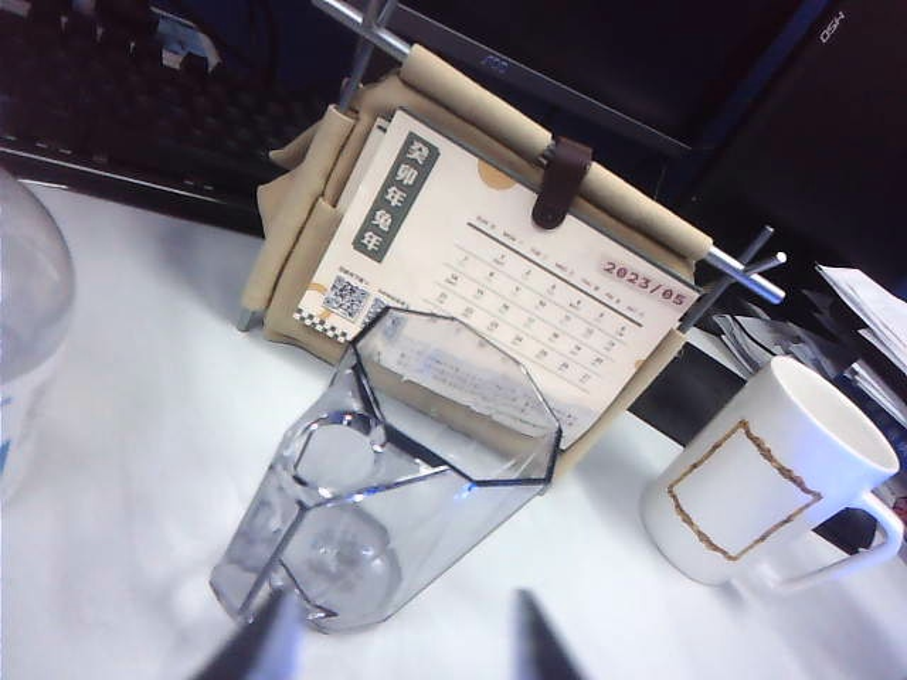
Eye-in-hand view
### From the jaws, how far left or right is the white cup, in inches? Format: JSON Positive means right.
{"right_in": 6.4}

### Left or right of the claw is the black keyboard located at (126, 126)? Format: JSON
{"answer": "left"}

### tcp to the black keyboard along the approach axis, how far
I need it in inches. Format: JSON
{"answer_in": 12.2}

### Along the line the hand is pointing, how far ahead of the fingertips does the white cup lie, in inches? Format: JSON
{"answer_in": 8.1}

